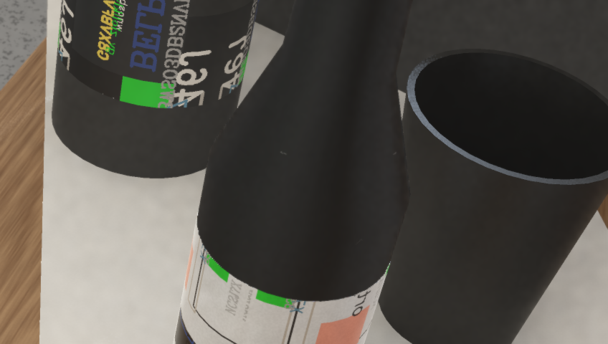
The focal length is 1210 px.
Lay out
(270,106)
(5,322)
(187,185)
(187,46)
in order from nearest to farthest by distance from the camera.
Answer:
(270,106) → (5,322) → (187,46) → (187,185)

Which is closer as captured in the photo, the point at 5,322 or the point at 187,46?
the point at 5,322

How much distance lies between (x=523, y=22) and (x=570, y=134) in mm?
123

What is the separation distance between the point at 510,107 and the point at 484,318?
9.2cm

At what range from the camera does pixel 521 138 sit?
1.694ft

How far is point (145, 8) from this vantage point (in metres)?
0.506

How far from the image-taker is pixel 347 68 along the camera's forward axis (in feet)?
1.027

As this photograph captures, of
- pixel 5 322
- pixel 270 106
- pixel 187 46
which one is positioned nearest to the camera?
pixel 270 106

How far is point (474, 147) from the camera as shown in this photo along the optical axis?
522mm

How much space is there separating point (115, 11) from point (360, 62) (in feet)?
0.730

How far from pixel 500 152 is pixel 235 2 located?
5.17 inches

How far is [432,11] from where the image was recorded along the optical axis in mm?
633

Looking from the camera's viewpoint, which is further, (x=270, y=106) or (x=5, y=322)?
(x=5, y=322)

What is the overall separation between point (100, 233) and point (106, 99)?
6.0 centimetres

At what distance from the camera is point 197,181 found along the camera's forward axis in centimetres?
56.5

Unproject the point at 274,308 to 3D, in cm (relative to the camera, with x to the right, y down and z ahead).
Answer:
(-0.8, 3.9, 34.5)

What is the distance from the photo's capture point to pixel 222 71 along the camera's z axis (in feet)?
1.774

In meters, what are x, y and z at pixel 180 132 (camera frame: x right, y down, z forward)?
(-0.056, -0.018, 0.548)

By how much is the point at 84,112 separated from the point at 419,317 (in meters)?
0.178

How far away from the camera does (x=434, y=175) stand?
1.478 feet

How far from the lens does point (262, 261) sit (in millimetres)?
336

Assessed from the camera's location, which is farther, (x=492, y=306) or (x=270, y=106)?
(x=492, y=306)

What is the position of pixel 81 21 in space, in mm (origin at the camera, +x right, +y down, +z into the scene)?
(-97, -66, 525)
